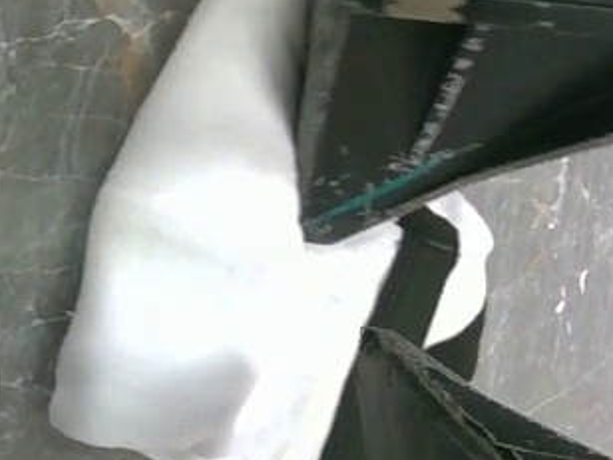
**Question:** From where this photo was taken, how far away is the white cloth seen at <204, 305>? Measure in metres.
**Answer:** 0.172 metres.

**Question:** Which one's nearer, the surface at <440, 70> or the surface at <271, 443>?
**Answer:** The surface at <440, 70>.

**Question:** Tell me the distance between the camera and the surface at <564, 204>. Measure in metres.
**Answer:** 0.375 metres.

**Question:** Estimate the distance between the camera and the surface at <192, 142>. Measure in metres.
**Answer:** 0.166 metres.

